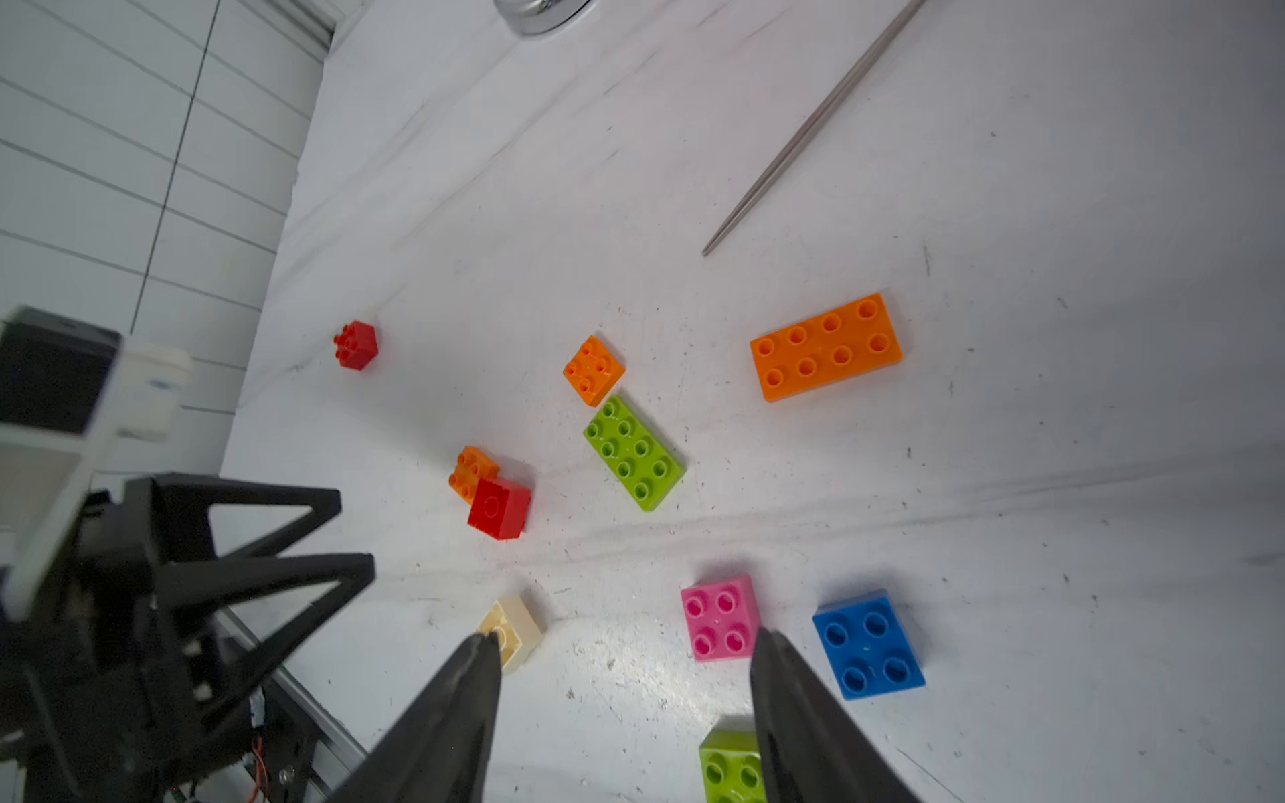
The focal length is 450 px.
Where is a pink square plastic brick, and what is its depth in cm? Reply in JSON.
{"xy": [720, 606], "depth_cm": 21.3}
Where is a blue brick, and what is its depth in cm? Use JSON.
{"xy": [859, 628], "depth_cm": 18.6}
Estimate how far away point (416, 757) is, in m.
0.063
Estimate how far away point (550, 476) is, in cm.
30.7
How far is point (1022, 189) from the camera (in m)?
0.200
